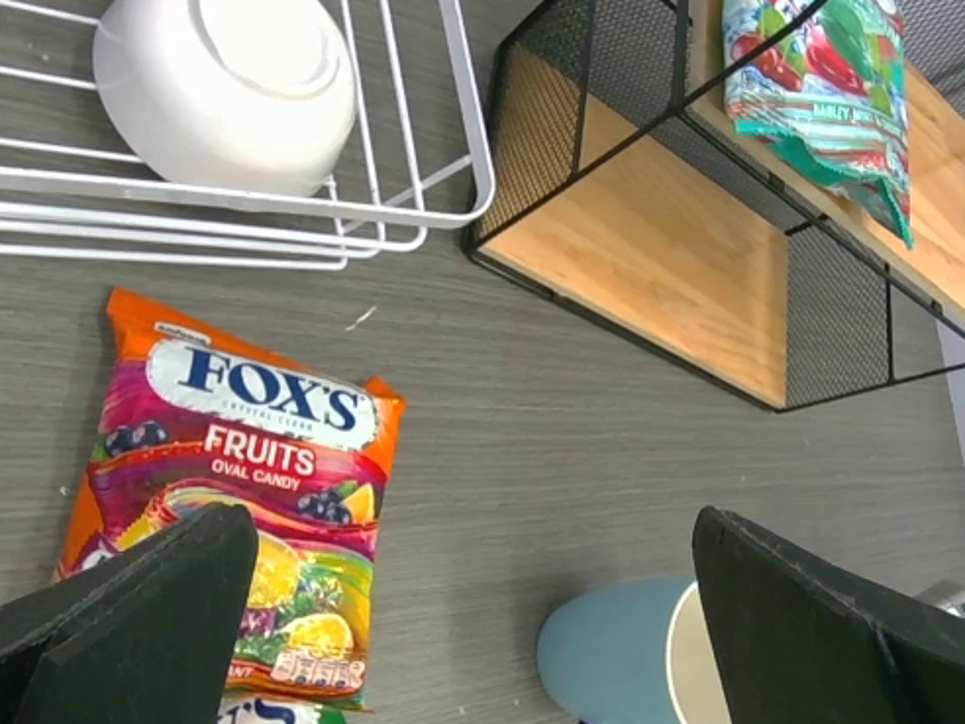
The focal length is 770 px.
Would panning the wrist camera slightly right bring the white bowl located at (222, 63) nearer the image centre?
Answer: no
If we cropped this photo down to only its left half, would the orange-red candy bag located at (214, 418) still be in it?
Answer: yes
